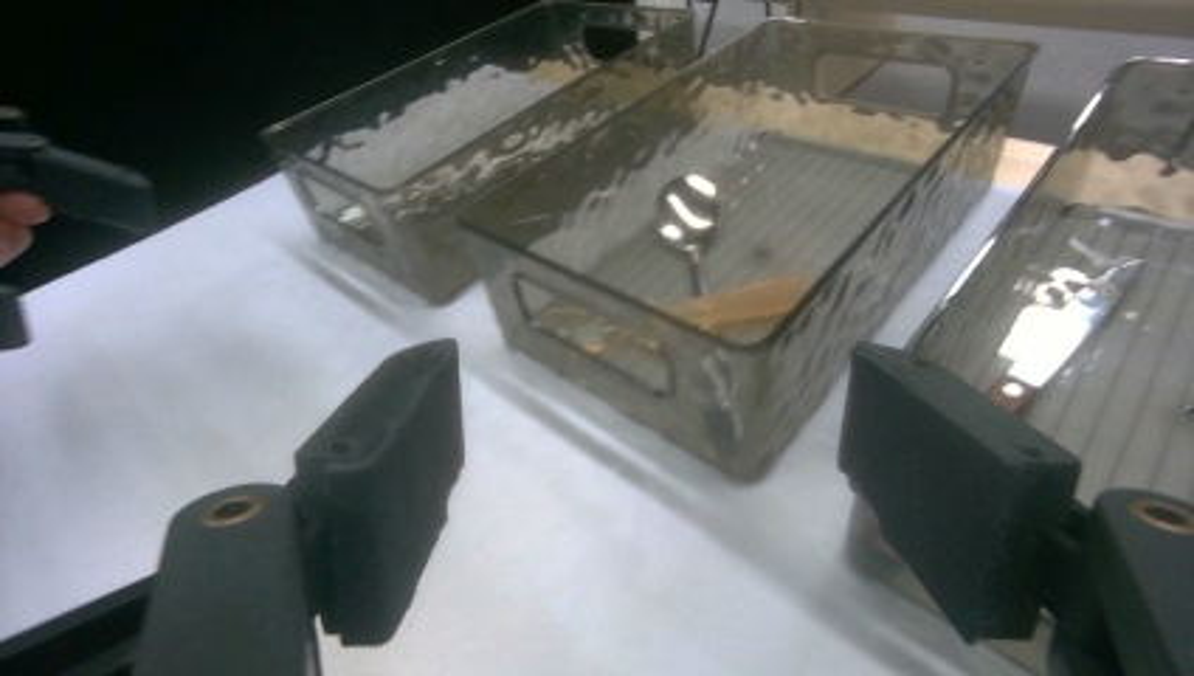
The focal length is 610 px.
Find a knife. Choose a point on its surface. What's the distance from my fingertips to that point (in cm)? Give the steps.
Where the fingertips would meet: pixel (644, 374), depth ~ 11.2 cm
Knife: pixel (1051, 330), depth ~ 26.6 cm
Ahead = object depth - fingertip depth = 26.6 - 11.2 = 15.4 cm
Right of the fingertips ~ 19.0 cm
Down from the fingertips ~ -1.0 cm
Straight-line distance = sqrt(ahead**2 + right**2 + down**2) = sqrt(15.4**2 + 19.0**2 + (-1.0)**2) = 24.5 cm
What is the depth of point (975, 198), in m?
0.33
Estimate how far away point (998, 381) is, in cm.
25.1
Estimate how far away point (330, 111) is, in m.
0.40
